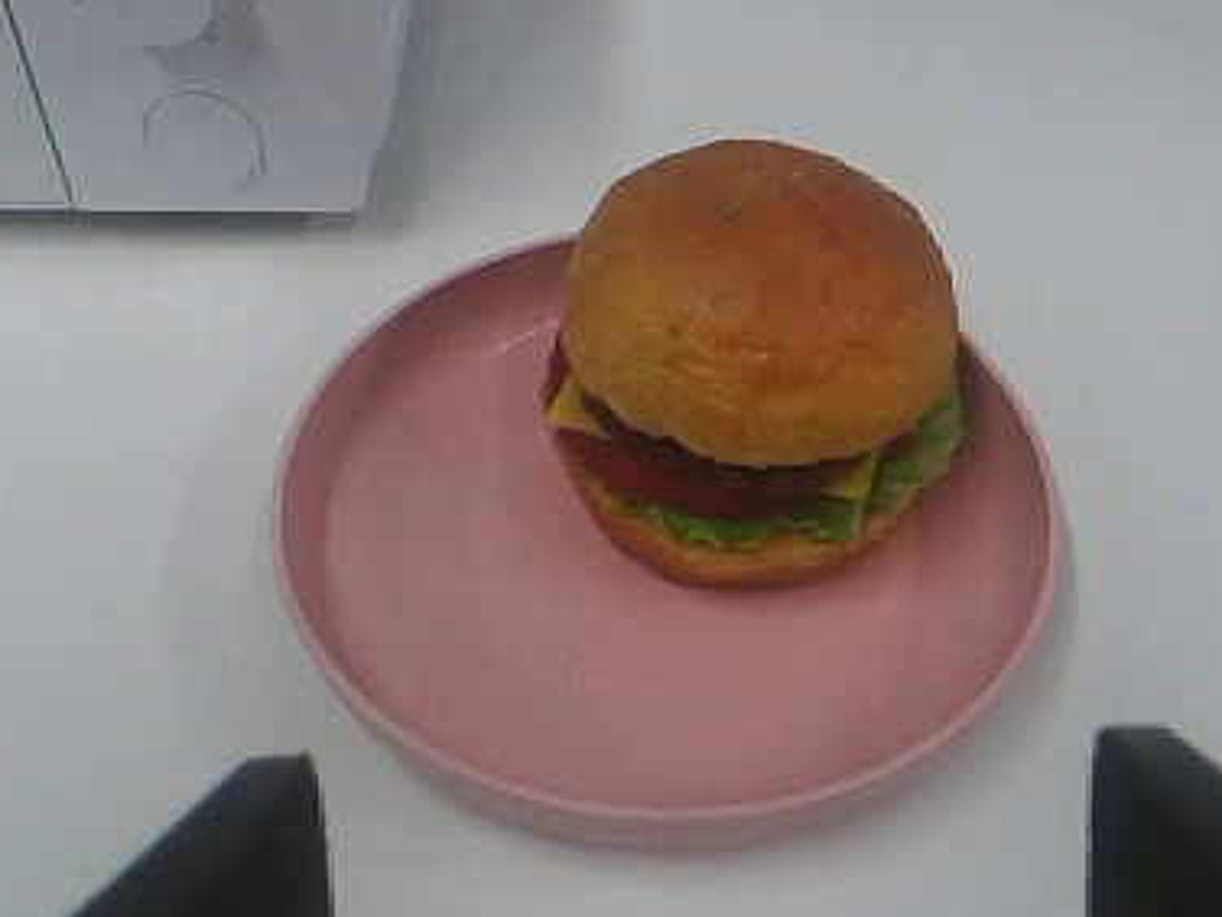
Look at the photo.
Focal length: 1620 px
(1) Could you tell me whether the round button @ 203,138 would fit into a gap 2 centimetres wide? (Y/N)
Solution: N.
